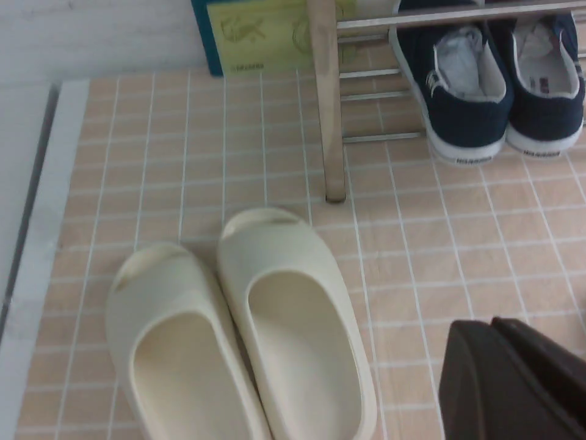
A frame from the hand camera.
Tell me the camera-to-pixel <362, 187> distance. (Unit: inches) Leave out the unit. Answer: 24.4
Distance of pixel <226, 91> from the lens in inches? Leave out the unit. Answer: 28.8
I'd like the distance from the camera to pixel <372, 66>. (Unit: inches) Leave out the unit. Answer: 28.7
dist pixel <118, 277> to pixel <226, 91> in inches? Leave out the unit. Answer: 11.9
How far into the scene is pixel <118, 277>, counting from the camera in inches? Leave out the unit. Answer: 21.8
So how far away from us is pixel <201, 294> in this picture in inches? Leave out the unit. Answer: 18.8
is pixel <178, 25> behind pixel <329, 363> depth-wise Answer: yes
